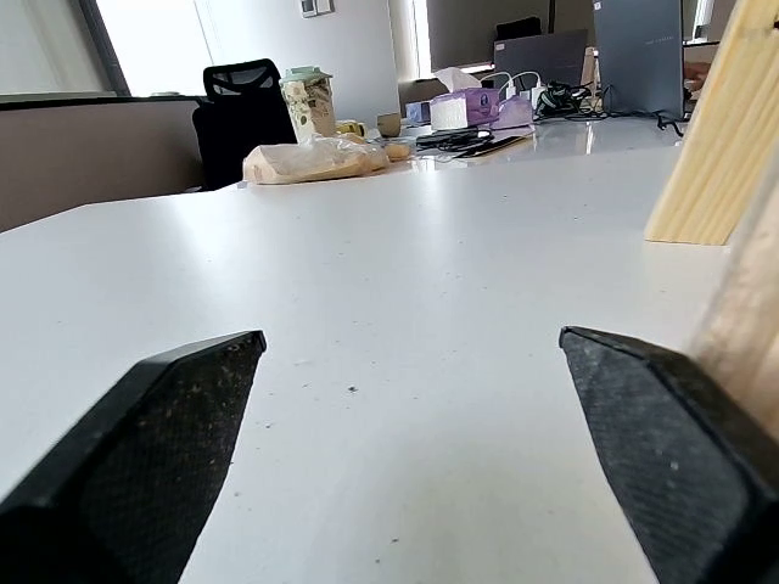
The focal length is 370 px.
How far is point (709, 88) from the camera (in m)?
0.173
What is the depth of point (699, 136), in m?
0.185
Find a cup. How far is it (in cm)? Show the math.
Location: (309, 102)
Opposite edges: (287, 105), (332, 100)
Size in pixels = √((332 - 287)² + (105 - 100)²) = 45 px
True size ≈ 7.6 cm
Depth = focal length × true size / size in pixels = 370 × 7.6 / 45 = 62.5 cm
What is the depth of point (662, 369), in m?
0.063
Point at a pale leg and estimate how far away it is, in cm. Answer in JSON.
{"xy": [726, 135], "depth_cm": 17.9}
